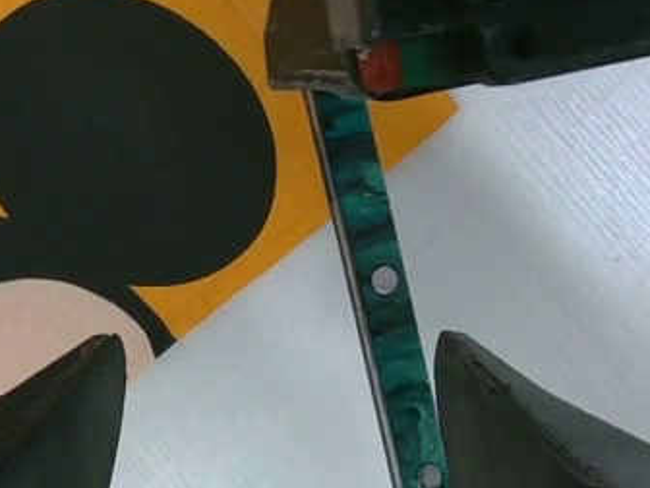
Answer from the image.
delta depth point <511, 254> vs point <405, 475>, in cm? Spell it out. eighteen centimetres
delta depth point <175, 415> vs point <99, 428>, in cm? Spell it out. twenty-four centimetres
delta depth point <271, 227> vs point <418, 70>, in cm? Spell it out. twenty-seven centimetres
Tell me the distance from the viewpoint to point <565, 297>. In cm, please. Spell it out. thirty-four centimetres
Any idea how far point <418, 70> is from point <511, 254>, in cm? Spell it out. twenty-seven centimetres
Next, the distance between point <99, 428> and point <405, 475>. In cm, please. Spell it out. seven centimetres
